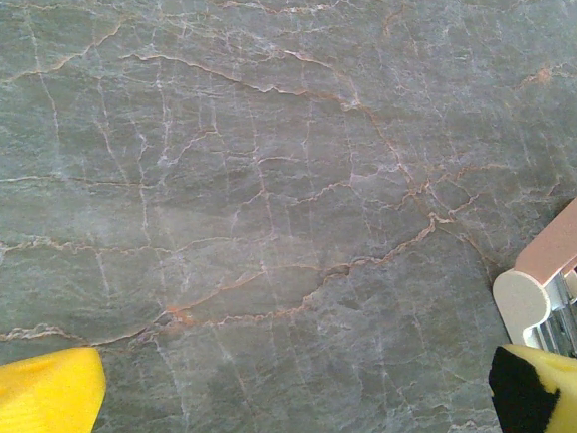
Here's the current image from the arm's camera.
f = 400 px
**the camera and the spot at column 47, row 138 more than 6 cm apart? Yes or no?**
Yes.

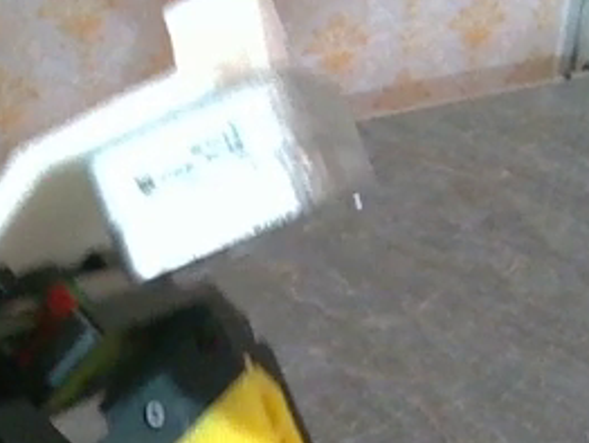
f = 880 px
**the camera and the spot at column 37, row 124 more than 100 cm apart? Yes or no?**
No.

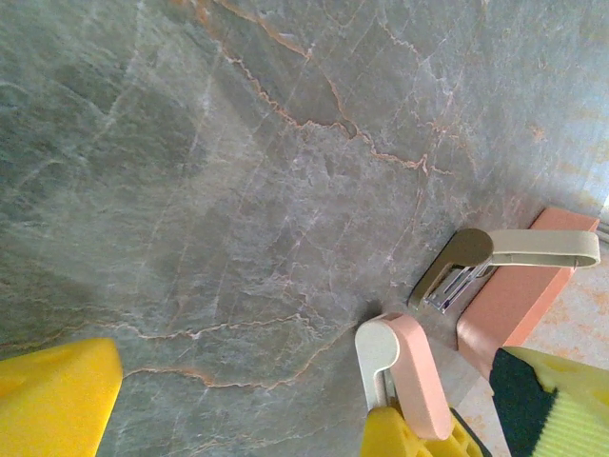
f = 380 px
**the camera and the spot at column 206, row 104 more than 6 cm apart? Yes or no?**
Yes.

